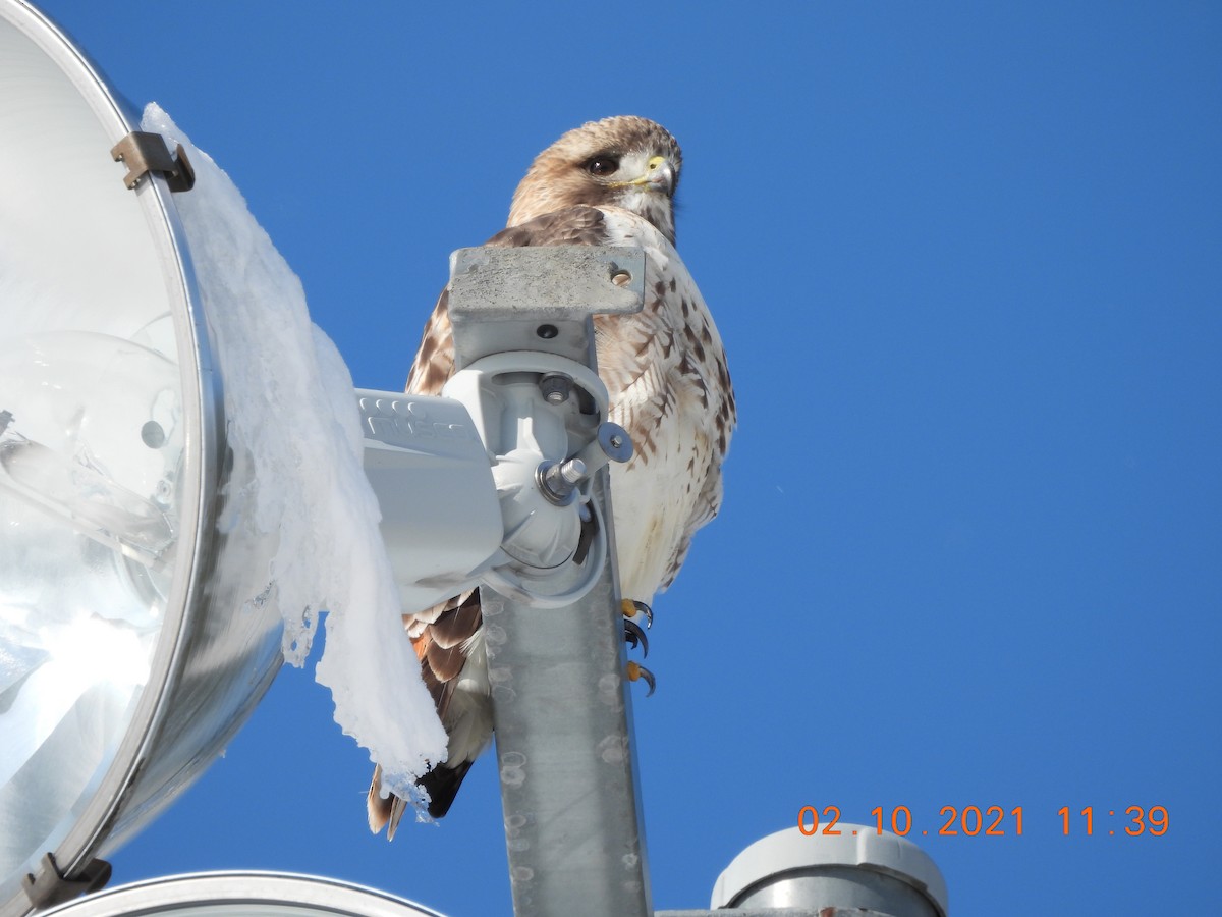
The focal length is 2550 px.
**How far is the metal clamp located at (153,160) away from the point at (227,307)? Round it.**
0.1 meters.

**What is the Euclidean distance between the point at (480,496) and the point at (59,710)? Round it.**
0.3 meters.

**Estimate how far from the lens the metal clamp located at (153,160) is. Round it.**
1.6 meters.

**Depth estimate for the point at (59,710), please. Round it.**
1.7 meters.

